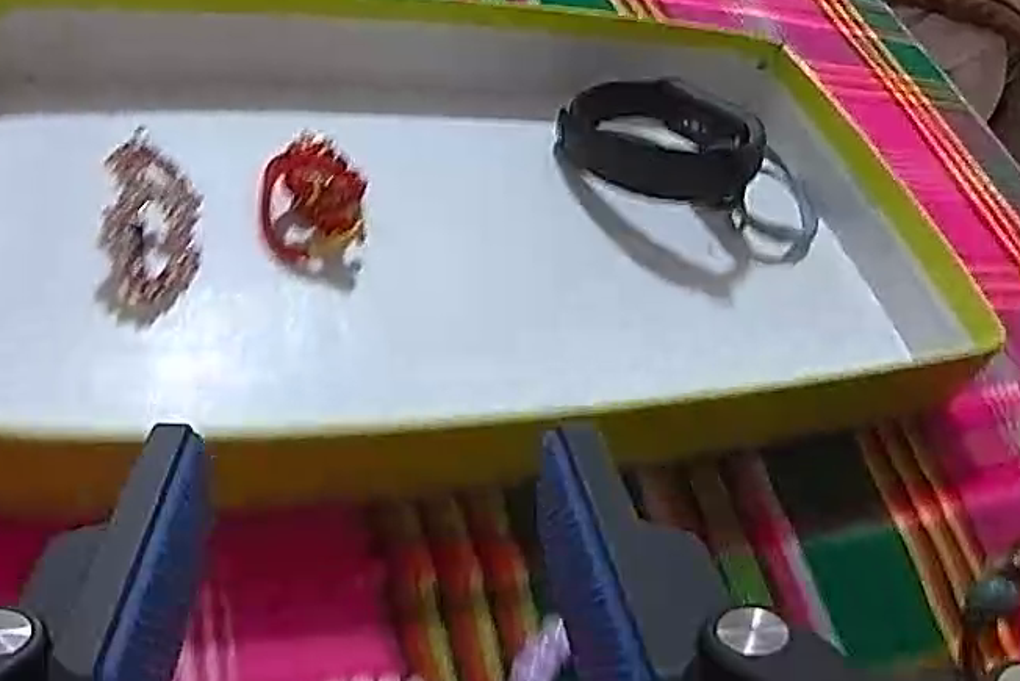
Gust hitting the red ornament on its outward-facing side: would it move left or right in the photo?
right
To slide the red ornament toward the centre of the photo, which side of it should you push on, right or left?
left
